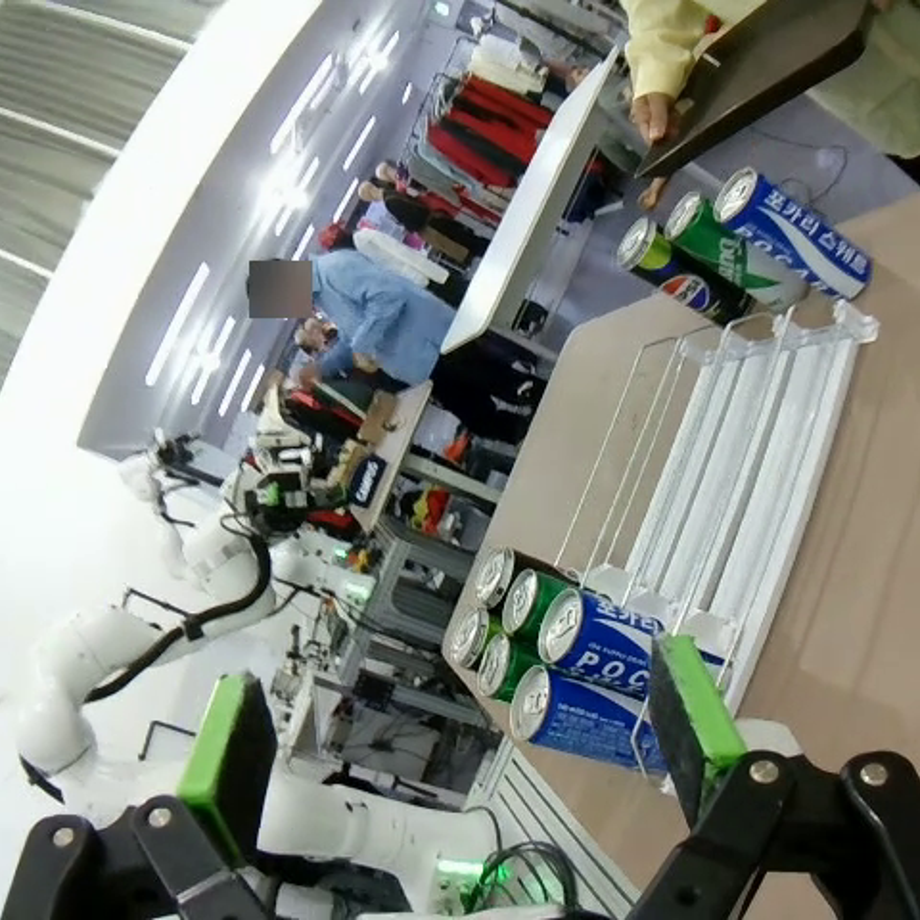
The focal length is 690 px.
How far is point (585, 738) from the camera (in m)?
0.436
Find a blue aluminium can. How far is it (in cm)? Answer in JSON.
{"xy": [593, 641], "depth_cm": 43.2}
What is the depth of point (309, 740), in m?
2.755
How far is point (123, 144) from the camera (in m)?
3.331
